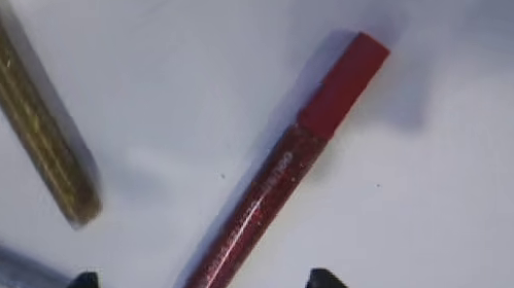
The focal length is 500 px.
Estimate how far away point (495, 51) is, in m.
0.152
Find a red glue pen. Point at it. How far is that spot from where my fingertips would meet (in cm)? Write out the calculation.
Where the fingertips would meet: at (199, 285), depth ≈ 12.1 cm
Red glue pen: at (303, 141), depth ≈ 16.3 cm
Ahead = object depth − fingertip depth = 16.3 − 12.1 = 4.2 cm
Right of the fingertips ≈ 3.3 cm
Down from the fingertips ≈ -3.8 cm
Distance = √(ahead² + right² + down²) = √(4.2² + 3.3² + (-3.8)²) = 6.6 cm
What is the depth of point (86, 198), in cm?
19.4
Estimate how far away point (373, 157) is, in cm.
17.1
